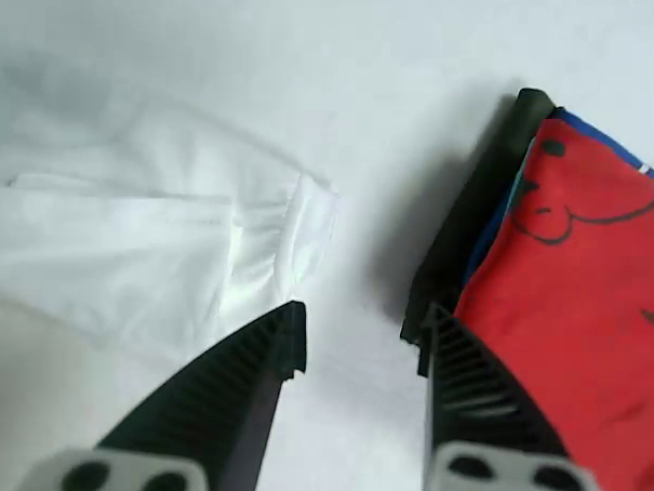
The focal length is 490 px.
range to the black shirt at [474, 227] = 253 mm.
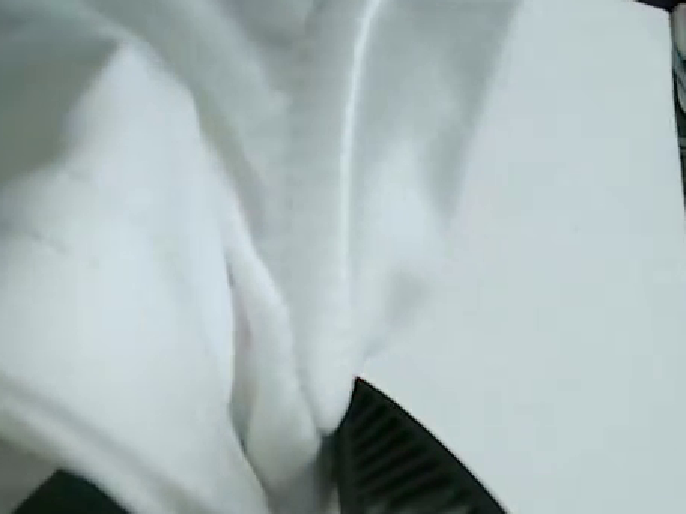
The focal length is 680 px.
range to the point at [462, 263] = 313 mm.
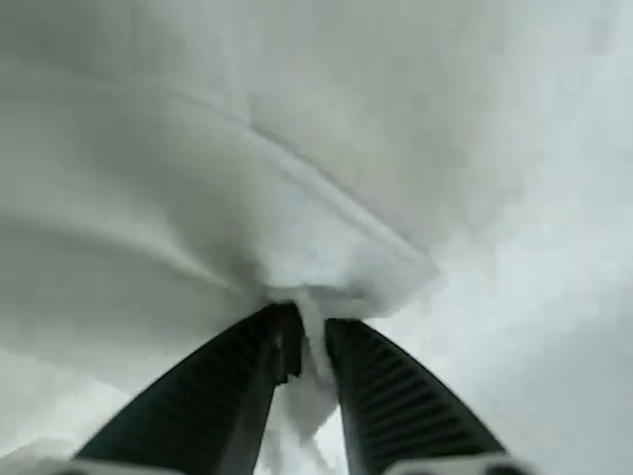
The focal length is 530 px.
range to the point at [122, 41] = 104 mm.
